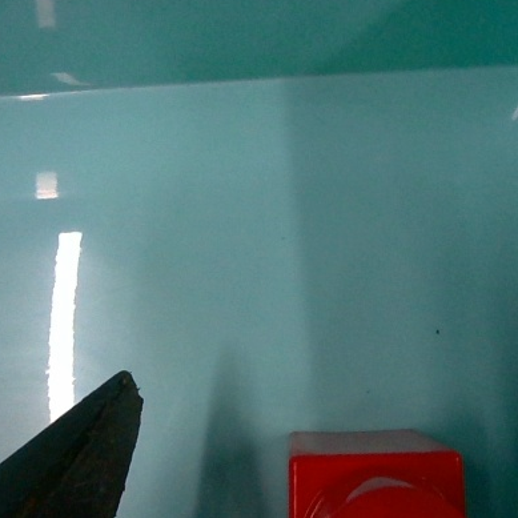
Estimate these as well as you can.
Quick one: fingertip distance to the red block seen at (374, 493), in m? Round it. 0.03
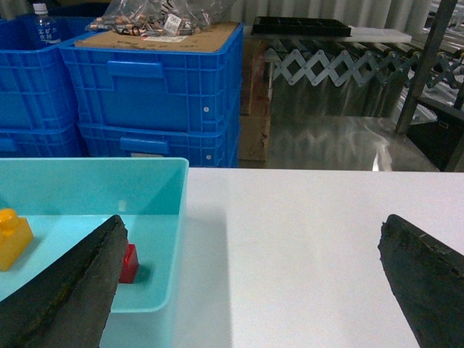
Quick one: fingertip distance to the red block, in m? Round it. 0.30
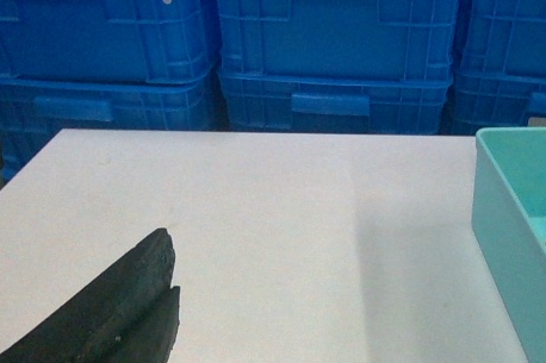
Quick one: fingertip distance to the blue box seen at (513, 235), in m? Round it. 0.29
